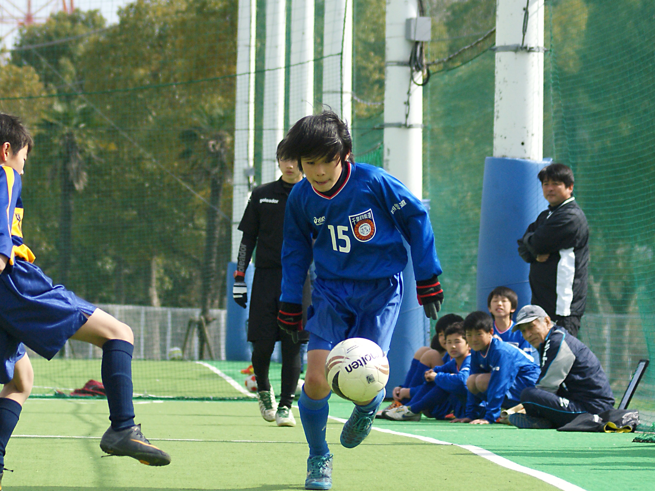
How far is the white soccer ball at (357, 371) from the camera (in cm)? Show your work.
Edges: (357, 337), (358, 405)
Physical size: about 29.3 cm
Apparent size = sqrt((358 - 357)^2 + (405 - 337)^2) = 68 px
Focal length: about 1830 px
Distance from the camera = focal length * physical size / apparent size = 1830 * 29.3 / 68 = 788.5 cm
